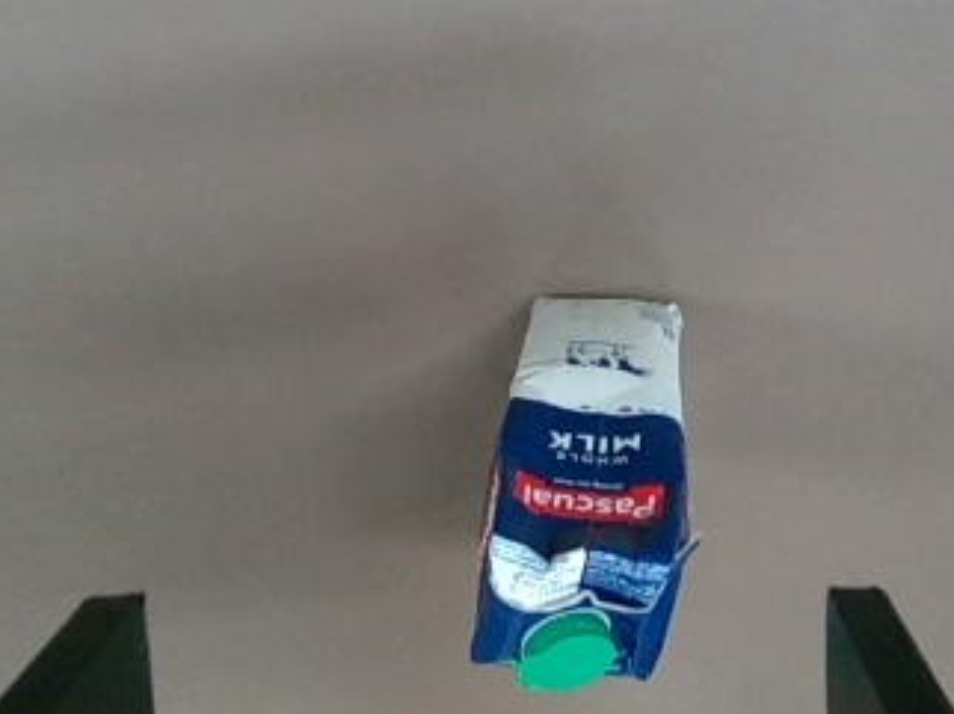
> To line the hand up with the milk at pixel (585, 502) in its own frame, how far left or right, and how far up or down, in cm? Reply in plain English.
Move 2.1 centimeters right and 8.3 centimeters down.
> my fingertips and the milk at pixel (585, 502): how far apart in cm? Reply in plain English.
26.1 centimeters from the fingertips.
